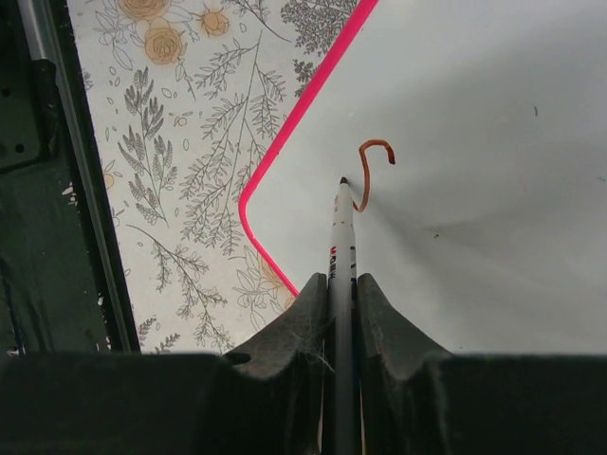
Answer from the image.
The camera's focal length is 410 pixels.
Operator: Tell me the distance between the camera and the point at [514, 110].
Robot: 12.4cm.
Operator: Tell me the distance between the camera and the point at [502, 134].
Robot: 12.9cm.
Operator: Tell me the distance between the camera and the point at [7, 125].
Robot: 30.2cm.
